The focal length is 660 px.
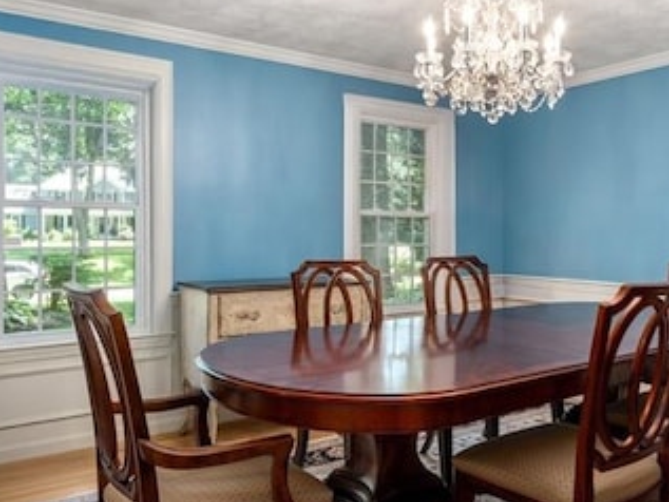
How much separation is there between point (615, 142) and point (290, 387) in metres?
3.66

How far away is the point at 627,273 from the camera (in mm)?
4393

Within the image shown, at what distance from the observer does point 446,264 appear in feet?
11.2

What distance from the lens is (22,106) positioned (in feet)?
12.5

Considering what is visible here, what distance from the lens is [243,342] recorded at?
242cm

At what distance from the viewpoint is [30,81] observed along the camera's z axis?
12.5ft

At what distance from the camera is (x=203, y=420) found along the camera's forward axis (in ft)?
6.91

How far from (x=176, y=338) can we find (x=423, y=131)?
245 centimetres

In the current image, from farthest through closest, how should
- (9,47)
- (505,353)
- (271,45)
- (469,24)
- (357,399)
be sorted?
(271,45) → (9,47) → (469,24) → (505,353) → (357,399)

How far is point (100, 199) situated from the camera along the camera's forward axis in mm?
4034

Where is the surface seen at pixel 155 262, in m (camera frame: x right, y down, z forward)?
(-1.04, 0.07, 4.09)

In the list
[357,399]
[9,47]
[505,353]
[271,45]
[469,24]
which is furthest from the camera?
[271,45]

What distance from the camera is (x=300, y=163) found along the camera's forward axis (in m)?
4.54

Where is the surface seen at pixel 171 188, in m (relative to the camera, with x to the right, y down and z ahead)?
(-0.94, -0.37, 4.10)

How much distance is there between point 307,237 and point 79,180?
56.0 inches

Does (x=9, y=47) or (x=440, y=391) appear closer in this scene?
(x=440, y=391)

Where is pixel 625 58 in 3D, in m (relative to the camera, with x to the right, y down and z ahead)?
(1.97, -1.31, 4.25)

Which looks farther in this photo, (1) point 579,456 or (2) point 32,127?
(2) point 32,127

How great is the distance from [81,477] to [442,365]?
2.21 meters

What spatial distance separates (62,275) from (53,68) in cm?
113

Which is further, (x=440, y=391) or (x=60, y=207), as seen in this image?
(x=60, y=207)

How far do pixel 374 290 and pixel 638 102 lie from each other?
2514mm

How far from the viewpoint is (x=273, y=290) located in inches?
153
